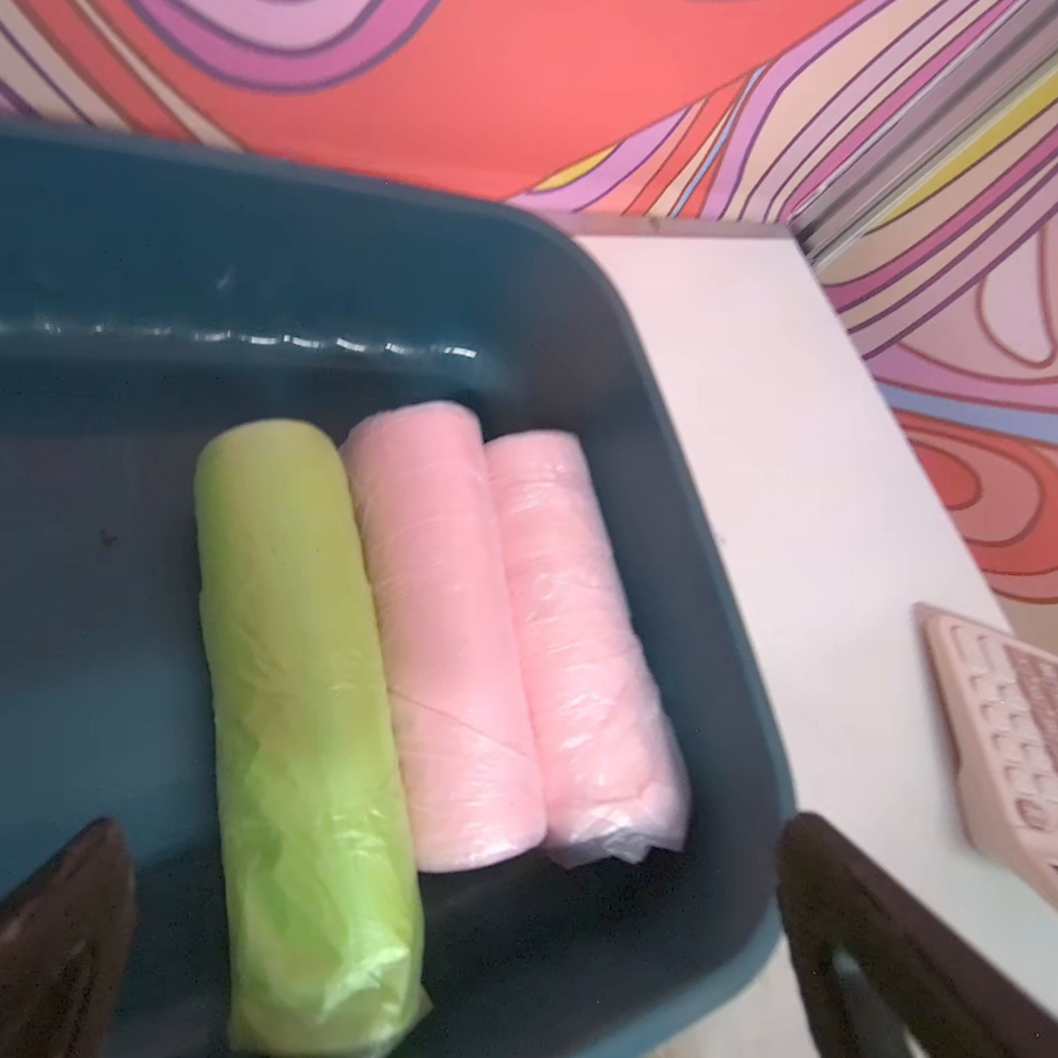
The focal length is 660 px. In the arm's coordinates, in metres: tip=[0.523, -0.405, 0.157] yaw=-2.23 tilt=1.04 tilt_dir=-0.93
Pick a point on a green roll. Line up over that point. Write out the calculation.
Green roll: pixel (315, 829)
Spot straight below the gripper: (299, 869)
Error right in the image: about 0.002 m
Error up in the image: about 0.008 m
Image right, in the arm's axes = (cos(yaw), sin(yaw)) = (cos(-2.23), sin(-2.23)) = (-0.612, -0.790)
Image up, in the arm's axes = (-sin(yaw), cos(yaw)) = (0.790, -0.612)
Move = error right * image right + error up * image up = 0.002 * (-0.612, -0.790) + 0.008 * (0.790, -0.612) = (0.005, -0.006) m
Goal = tip + move = (0.523, -0.405) + (0.005, -0.006) = (0.528, -0.411) m
Length of the move = sqrt(0.005^2 + (-0.006)^2) = 0.008 m
Already lined up (within 0.02 m)? 0.008 < 0.02, so yes
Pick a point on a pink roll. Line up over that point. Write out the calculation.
Pink roll: pixel (414, 450)
Spot straight below the gripper: (299, 869)
Error right in the image: about 0.025 m
Error up in the image: about 0.117 m
Image right, in the arm's axes = (cos(yaw), sin(yaw)) = (cos(-2.23), sin(-2.23)) = (-0.612, -0.790)
Image up, in the arm's axes = (-sin(yaw), cos(yaw)) = (0.790, -0.612)
Move = error right * image right + error up * image up = 0.025 * (-0.612, -0.790) + 0.117 * (0.790, -0.612) = (0.077, -0.091) m
Goal = tip + move = (0.523, -0.405) + (0.077, -0.091) = (0.600, -0.496) m
Length of the move = sqrt(0.077^2 + (-0.091)^2) = 0.119 m
Already lined up (within 0.02 m)? 0.119 >= 0.02, so no
